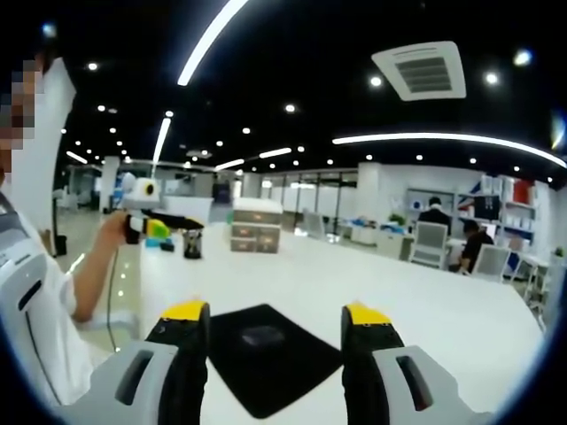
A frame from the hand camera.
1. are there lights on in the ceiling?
yes, they're on
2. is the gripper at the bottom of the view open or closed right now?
it's open, with a wide gap between the two jaws.
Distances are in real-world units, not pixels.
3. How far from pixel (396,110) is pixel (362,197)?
Straight line: 316 centimetres.
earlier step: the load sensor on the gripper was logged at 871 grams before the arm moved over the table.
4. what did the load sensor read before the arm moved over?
it read 871 grams.
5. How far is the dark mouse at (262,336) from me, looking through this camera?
The depth is 28 centimetres.
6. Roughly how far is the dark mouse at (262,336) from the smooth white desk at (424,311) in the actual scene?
Estimated: 47 centimetres.
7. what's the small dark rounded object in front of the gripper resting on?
a black square mat
